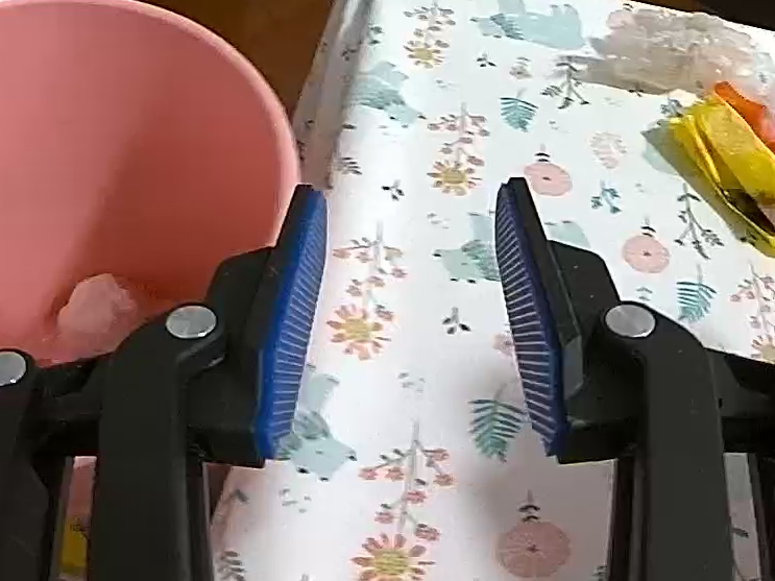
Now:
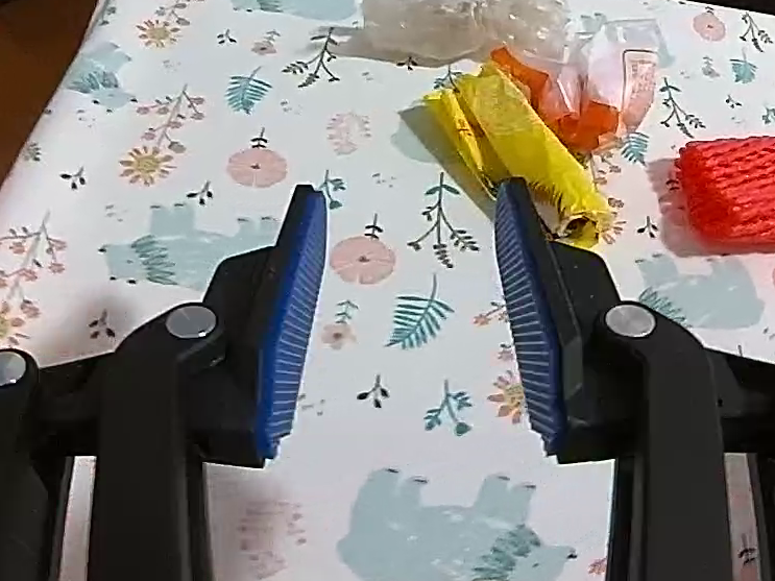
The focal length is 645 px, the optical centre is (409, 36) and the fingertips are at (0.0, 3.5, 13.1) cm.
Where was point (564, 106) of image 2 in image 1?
out of view
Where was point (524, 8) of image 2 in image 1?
[730, 49]
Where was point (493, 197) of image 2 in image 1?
[725, 202]
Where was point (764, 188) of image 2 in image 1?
out of view
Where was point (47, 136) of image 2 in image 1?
[358, 150]
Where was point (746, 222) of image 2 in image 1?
out of view
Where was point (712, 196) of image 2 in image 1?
out of view
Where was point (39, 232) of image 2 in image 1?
[377, 240]
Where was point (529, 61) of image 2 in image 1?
[744, 93]
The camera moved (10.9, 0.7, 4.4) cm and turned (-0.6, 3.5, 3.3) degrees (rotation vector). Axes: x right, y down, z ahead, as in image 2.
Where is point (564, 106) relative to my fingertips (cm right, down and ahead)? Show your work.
Match in image 1: out of view, so can't triangulate
Depth by eye ≈ 25.3 cm
Right of the camera = (x - centre x) × depth / focal length = (564 - 409) × 25.3 / 645 = 6.1 cm
Down from the camera = (y - centre y) × depth / focal length = (106 - 36) × 25.3 / 645 = 2.7 cm
Offset = (right, down, depth) - fingertips = (6.1, 2.7, 25.3) - (0.0, 3.5, 13.1) = (6.1, -0.8, 12.2) cm
Between the fingers? no
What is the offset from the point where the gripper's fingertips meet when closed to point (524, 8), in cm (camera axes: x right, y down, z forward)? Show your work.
Match in image 1: (730, 49)
Lens distortion: too large to triangulate
Depth by eye ≈ 30.4 cm
Right of the camera = (x - centre x) × depth / focal length = (524 - 409) × 30.4 / 645 = 5.4 cm
Down from the camera = (y - centre y) × depth / focal length = (8 - 36) × 30.4 / 645 = -1.3 cm
Offset = (right, down, depth) - fingertips = (5.4, -1.3, 30.4) - (0.0, 3.5, 13.1) = (5.4, -4.8, 17.3) cm
Between the fingers? no
